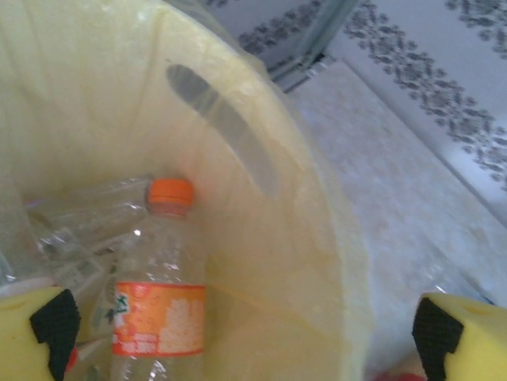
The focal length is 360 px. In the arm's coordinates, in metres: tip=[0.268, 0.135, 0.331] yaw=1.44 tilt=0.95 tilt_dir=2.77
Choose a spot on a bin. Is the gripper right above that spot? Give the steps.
Bin: pixel (113, 85)
Going straight down, the gripper lands at: (170, 330)
Error right in the image ≈ -0.055 m
Error up in the image ≈ 0.132 m
Image right, in the arm's axes = (cos(yaw), sin(yaw)) = (cos(1.44), sin(1.44)) = (0.130, 0.991)
Image up, in the arm's axes = (-sin(yaw), cos(yaw)) = (-0.991, 0.130)
Move = error right × image right + error up × image up = -0.055 × (0.130, 0.991) + 0.132 × (-0.991, 0.130) = (-0.138, -0.037) m
New position = tip + move = (0.268, 0.135) + (-0.138, -0.037) = (0.130, 0.098) m
Distance to move = √((-0.138)² + (-0.037)²) = 0.143 m
Lined up (within 0.02 m)? 0.143 ≥ 0.02, so no
